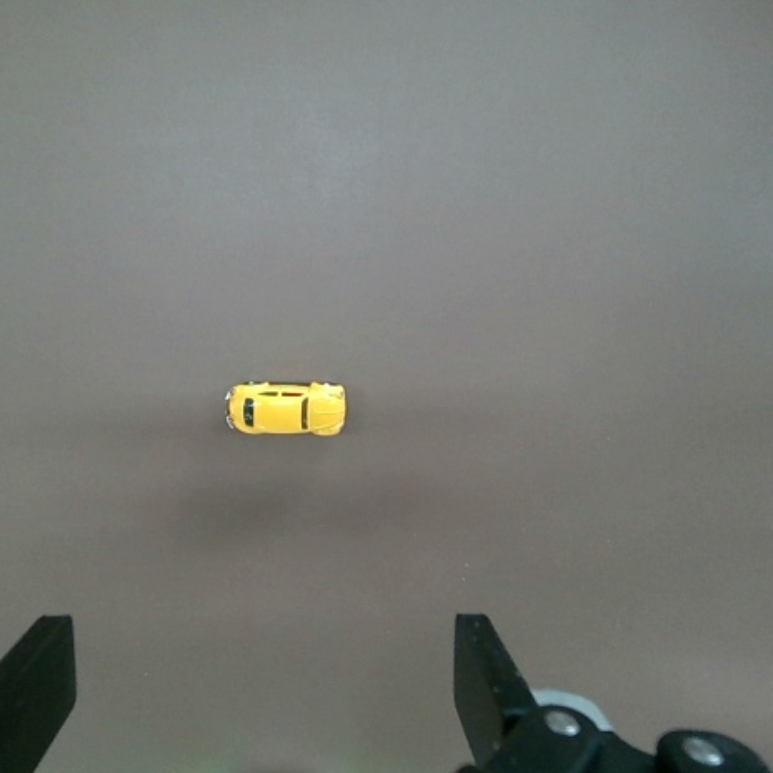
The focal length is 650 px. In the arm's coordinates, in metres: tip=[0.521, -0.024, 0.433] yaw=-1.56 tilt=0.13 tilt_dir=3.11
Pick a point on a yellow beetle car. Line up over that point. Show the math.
Yellow beetle car: pixel (262, 407)
Spot straight below the gripper: (297, 346)
Gap right in the image ≈ -0.032 m
Gap up in the image ≈ -0.049 m
Image right, in the arm's axes = (cos(yaw), sin(yaw)) = (cos(-1.56), sin(-1.56)) = (0.011, -1.000)
Image up, in the arm's axes = (-sin(yaw), cos(yaw)) = (1.000, 0.011)
Move = gap right × image right + gap up × image up = -0.032 × (0.011, -1.000) + (-0.049) × (1.000, 0.011) = (-0.049, 0.031) m
Target = tip + move = (0.521, -0.024) + (-0.049, 0.031) = (0.472, 0.007) m
Distance to move = √((-0.049)² + 0.031²) = 0.058 m
Lined up already (within 0.02 m)? 0.058 ≥ 0.02, so no
